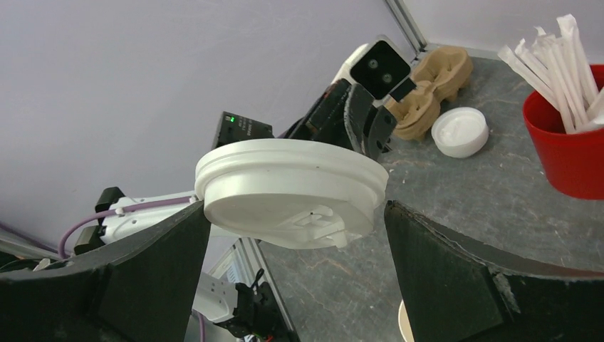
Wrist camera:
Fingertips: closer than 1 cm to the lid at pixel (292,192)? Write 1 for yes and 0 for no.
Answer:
0
